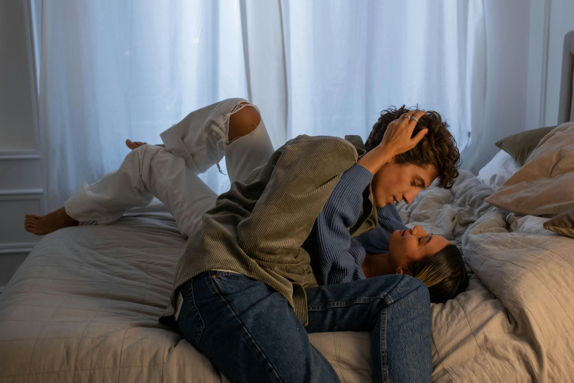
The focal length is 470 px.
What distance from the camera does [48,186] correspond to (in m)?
2.39

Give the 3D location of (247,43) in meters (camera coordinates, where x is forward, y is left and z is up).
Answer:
(2.54, 0.22, 0.81)

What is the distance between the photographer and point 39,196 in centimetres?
252

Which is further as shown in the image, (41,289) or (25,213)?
(25,213)

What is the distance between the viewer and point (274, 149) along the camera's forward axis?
2045 millimetres

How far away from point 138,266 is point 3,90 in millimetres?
1617

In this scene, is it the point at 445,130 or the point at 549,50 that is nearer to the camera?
the point at 445,130

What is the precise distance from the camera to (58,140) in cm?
241

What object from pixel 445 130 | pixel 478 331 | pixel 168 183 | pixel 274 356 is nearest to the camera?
pixel 274 356

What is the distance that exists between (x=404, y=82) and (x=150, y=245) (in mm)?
1864

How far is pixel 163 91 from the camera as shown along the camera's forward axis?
101 inches

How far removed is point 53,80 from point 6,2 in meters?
0.45

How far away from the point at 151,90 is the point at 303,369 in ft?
6.77

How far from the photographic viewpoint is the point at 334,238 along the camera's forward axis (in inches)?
43.7

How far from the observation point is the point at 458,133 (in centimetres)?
285

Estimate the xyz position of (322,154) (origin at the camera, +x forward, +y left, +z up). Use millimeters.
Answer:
(1018, -77, 80)

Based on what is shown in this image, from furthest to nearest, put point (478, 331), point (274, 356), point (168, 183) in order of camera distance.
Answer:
point (168, 183) > point (478, 331) > point (274, 356)

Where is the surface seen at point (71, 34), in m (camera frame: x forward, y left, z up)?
(2.37, 1.10, 0.80)

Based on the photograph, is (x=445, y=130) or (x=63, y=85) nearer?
(x=445, y=130)

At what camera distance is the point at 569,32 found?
7.19 ft

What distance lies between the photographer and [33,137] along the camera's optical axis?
2496 millimetres

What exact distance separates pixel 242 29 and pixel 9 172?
1457mm

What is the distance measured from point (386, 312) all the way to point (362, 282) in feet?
0.36
